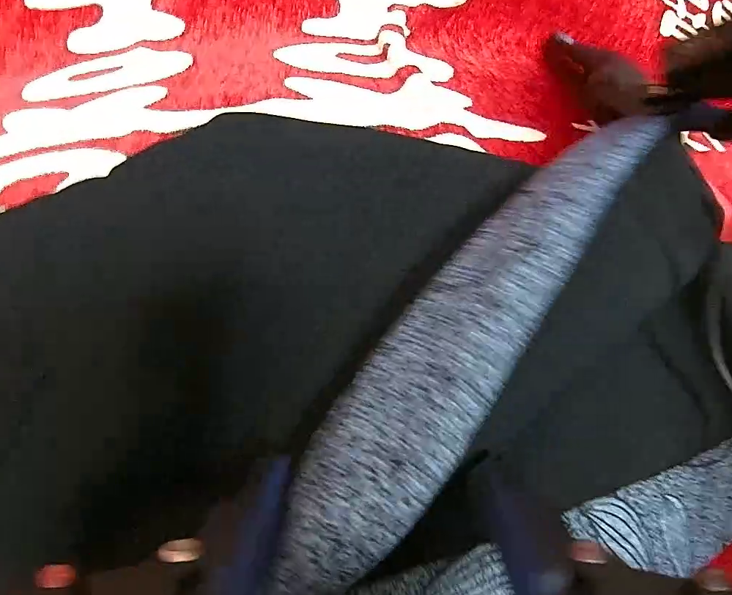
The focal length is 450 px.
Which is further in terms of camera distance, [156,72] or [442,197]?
[156,72]

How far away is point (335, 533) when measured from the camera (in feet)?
0.324

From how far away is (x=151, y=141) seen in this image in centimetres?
22.9

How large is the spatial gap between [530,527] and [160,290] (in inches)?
5.61

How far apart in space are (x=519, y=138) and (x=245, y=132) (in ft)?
0.602

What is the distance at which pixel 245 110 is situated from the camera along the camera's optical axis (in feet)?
0.833

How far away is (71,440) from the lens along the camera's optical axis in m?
0.122

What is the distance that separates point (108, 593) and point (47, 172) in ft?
0.787

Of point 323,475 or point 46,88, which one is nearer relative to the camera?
point 323,475

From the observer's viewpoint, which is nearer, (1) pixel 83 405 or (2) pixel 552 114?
(1) pixel 83 405

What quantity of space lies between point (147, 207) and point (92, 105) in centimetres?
16.1

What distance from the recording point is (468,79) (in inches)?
12.80

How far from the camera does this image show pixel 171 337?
148mm

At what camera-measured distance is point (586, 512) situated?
137 mm

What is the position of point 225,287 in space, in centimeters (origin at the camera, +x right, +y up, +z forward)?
(-5.2, 0.4, 16.1)

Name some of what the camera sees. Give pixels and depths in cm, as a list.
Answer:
- pants (119, 328): 14.5 cm
- waistband (434, 379): 11.9 cm

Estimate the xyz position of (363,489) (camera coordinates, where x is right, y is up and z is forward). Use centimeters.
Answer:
(-0.1, -4.7, 10.4)

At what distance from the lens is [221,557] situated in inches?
2.77
